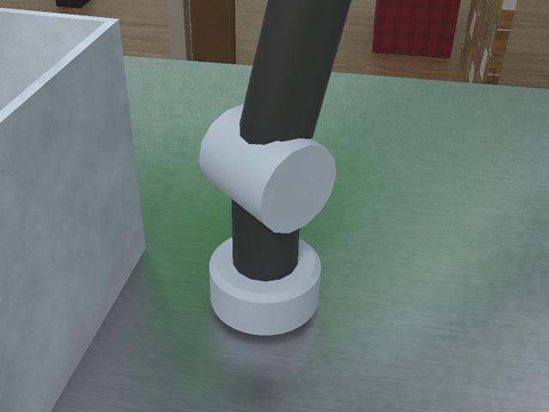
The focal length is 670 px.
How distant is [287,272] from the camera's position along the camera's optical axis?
409mm

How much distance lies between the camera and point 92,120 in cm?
37.0

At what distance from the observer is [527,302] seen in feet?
1.464

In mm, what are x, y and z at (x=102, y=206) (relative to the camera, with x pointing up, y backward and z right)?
(0, -399, -103)

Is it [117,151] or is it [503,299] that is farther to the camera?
[503,299]

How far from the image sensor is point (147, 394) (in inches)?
14.90

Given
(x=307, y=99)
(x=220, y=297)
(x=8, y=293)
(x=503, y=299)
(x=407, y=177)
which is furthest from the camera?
(x=407, y=177)

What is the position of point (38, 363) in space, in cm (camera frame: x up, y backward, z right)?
(-8.2, -34.6, -12.2)

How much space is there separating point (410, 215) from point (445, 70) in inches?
73.86

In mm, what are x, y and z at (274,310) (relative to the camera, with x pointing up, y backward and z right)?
(-62, -400, 0)

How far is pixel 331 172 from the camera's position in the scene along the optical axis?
14.76 inches

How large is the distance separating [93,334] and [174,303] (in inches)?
2.17

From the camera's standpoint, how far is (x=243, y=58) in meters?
2.326

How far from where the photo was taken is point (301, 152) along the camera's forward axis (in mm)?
351

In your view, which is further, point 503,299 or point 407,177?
point 407,177

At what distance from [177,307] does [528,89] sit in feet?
1.566

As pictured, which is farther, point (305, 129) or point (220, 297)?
point (220, 297)

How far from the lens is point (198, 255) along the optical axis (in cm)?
47.9

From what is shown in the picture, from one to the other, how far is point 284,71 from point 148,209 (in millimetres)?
223

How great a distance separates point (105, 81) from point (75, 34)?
0.126ft

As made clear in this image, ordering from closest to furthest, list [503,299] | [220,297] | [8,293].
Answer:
1. [8,293]
2. [220,297]
3. [503,299]

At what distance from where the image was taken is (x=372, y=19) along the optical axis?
267.3 cm

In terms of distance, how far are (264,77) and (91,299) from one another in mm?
171
